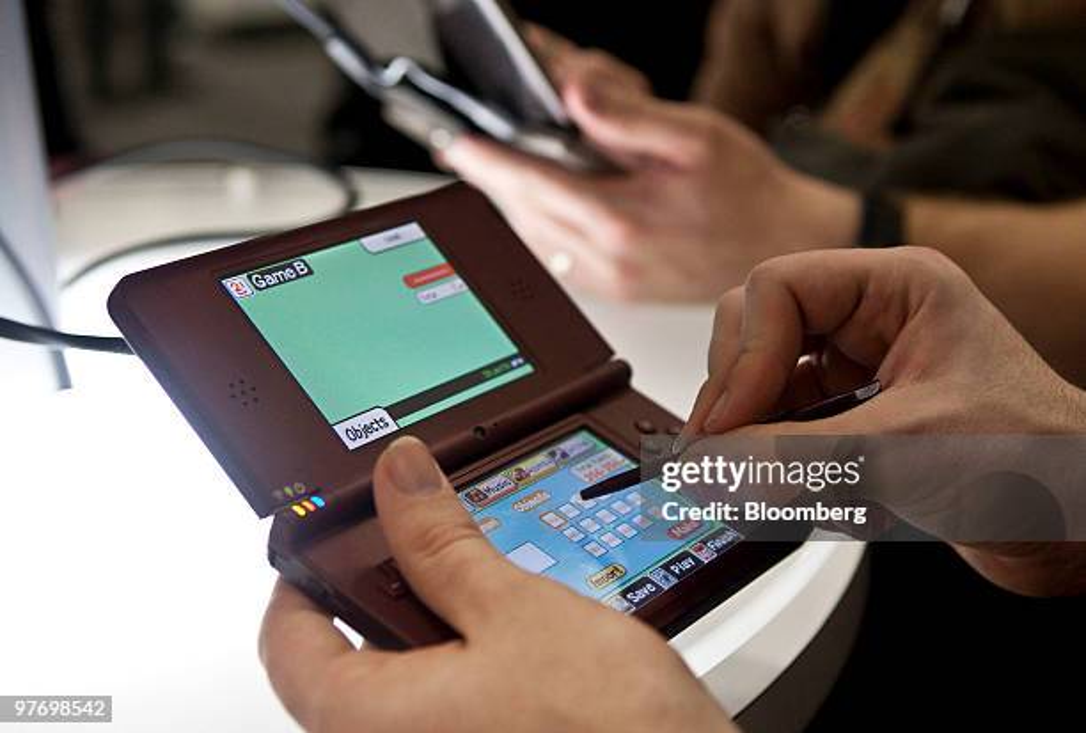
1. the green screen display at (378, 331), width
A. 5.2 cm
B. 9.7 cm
B
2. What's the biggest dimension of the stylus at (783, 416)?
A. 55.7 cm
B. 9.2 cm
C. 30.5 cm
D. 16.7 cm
B
